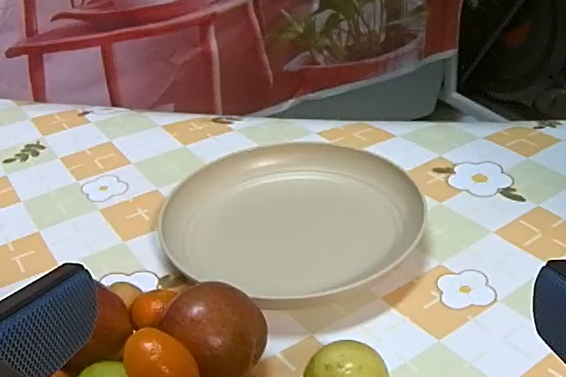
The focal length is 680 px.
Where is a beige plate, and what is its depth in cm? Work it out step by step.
Pixel: (298, 221)
Opposite edges: (158, 222), (423, 222)
Apparent size = 423 - 158 = 265 px
Actual size ≈ 19.6 cm
Depth = focal length * actual size / apparent size = 680 * 19.6 / 265 = 50.3 cm
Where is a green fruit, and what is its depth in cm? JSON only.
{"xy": [347, 376], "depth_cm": 33.4}
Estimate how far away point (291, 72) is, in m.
1.32
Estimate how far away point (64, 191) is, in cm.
57.1
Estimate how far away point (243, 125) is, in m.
0.68
